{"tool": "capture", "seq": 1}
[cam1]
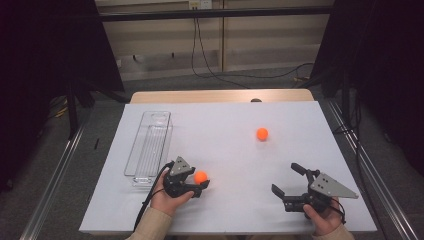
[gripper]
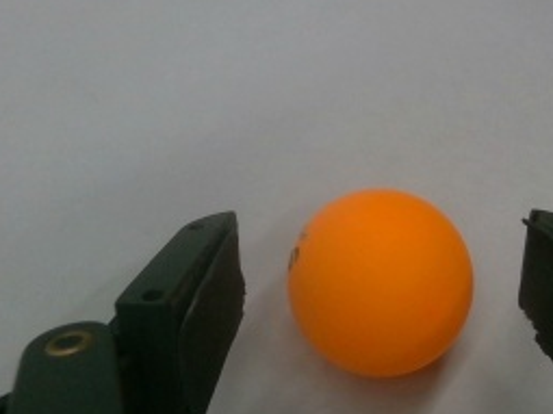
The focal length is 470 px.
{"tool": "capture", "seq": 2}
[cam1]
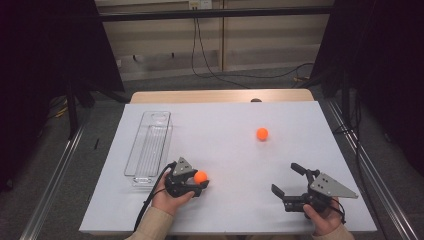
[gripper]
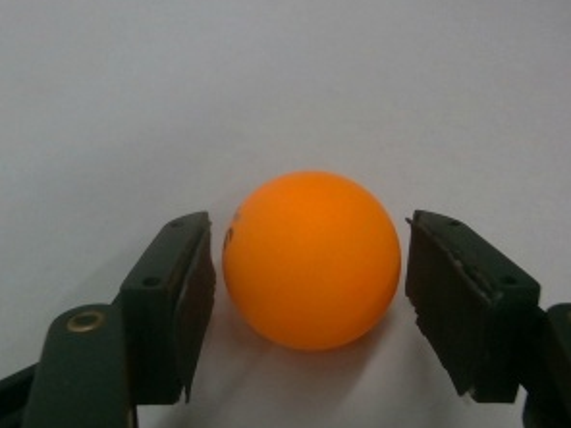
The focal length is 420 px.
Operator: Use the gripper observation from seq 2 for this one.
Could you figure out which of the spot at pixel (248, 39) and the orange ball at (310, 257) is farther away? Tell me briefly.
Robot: Looks like the spot at pixel (248, 39).
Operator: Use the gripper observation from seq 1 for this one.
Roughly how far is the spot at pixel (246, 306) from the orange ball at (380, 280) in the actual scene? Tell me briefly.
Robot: The distance is about 4.7 cm.
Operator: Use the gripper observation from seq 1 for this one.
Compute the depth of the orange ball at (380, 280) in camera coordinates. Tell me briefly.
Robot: 8.5 cm, roughly.
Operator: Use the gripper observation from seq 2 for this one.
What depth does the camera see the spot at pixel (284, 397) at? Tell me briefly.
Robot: Roughly 10.0 cm.
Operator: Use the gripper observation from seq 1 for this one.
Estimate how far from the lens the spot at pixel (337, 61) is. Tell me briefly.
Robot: It's roughly 18.0 cm from the lens.
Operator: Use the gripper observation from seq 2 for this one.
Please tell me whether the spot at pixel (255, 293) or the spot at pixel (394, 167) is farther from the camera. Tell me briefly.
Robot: Looks like the spot at pixel (394, 167).
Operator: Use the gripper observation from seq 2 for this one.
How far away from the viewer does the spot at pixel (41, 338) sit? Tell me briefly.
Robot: Roughly 10.0 cm from the viewpoint.
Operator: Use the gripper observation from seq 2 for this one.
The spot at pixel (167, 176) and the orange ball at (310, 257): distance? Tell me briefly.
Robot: Somewhere around 6.8 cm.
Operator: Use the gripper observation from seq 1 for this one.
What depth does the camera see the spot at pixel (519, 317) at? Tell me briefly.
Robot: I'd estimate 11.8 cm.
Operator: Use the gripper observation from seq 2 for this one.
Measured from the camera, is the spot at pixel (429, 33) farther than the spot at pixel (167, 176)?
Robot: yes
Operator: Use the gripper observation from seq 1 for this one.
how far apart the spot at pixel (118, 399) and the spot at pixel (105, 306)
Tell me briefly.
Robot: roughly 7.0 cm
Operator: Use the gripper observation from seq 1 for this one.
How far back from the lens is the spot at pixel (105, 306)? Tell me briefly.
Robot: Somewhere near 12.2 cm.
